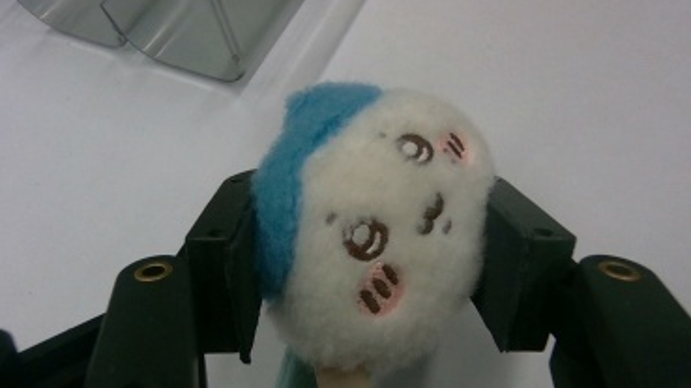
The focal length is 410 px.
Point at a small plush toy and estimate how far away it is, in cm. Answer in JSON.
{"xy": [373, 177], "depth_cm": 7.7}
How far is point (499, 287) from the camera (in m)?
0.083
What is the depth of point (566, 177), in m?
0.135
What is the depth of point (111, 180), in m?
0.155
